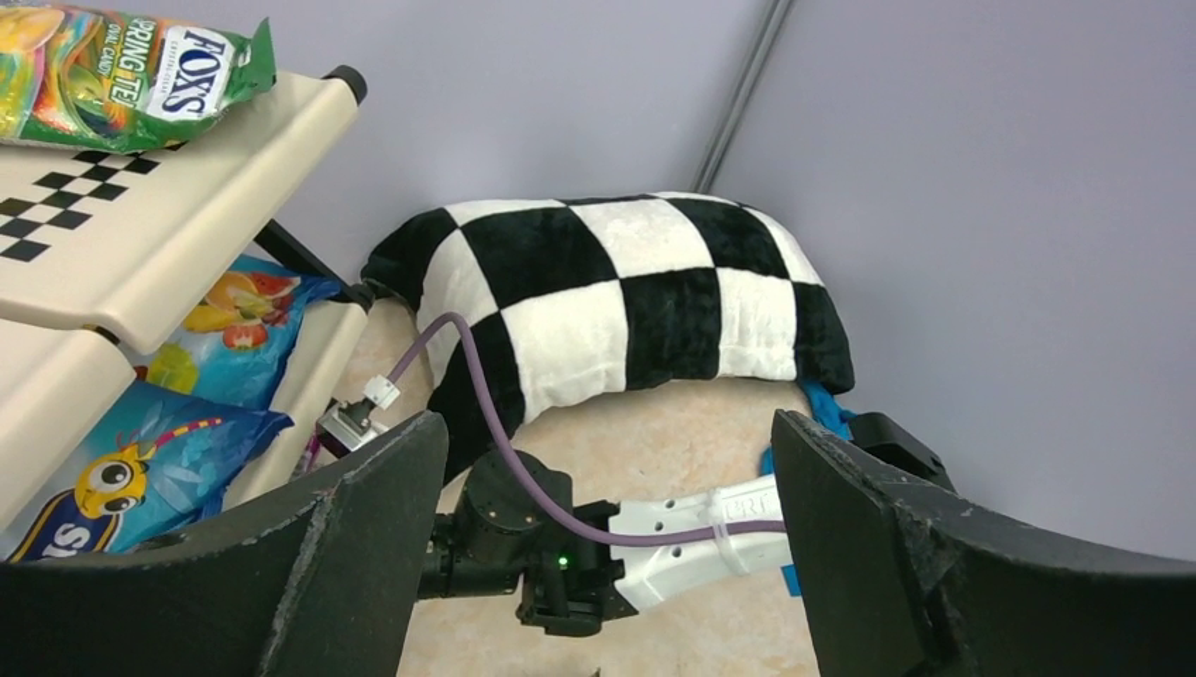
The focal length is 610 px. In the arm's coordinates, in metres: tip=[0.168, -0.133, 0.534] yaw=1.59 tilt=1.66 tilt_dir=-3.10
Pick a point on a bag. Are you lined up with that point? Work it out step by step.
Bag: pixel (143, 478)
Where the gripper would land if it went straight down: (544, 570)
Offset right in the picture ≈ -0.216 m
Offset up in the picture ≈ 0.099 m
Picture right, in the arm's axes = (cos(yaw), sin(yaw)) = (cos(1.59), sin(1.59)) = (-0.019, 1.000)
Picture up, in the arm's axes = (-sin(yaw), cos(yaw)) = (-1.000, -0.019)
Move = offset right × picture right + offset up × picture up = -0.216 × (-0.019, 1.000) + 0.099 × (-1.000, -0.019) = (-0.095, -0.218) m
New position = tip + move = (0.168, -0.133) + (-0.095, -0.218) = (0.073, -0.351) m
Distance to move = √((-0.095)² + (-0.218)²) = 0.238 m
Lined up (within 0.02 m)? 0.238 ≥ 0.02, so no
